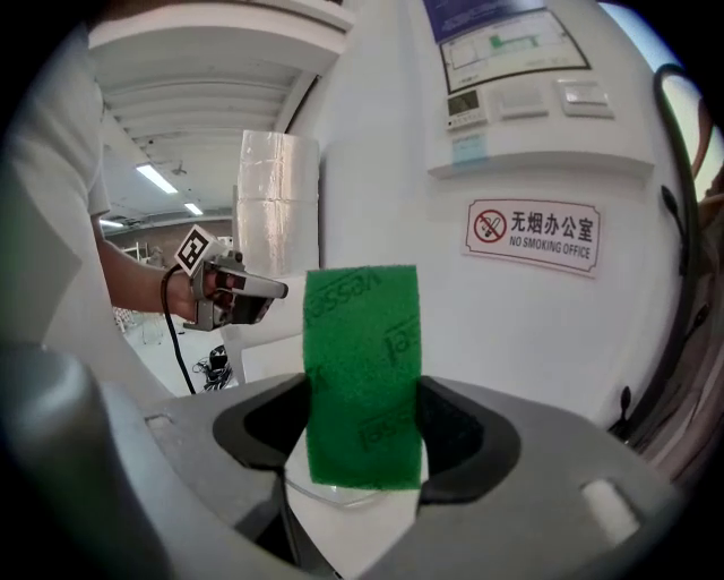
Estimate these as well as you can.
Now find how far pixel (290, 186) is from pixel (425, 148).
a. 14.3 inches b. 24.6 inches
b. 24.6 inches
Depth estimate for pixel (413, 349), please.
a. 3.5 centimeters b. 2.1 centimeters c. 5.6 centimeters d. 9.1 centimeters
d. 9.1 centimeters
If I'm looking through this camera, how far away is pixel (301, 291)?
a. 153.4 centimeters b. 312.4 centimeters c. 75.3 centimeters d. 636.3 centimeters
c. 75.3 centimeters
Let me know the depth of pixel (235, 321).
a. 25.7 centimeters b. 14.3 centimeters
a. 25.7 centimeters
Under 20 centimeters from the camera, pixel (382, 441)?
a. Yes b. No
a. Yes
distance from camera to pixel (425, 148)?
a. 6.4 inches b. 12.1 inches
b. 12.1 inches
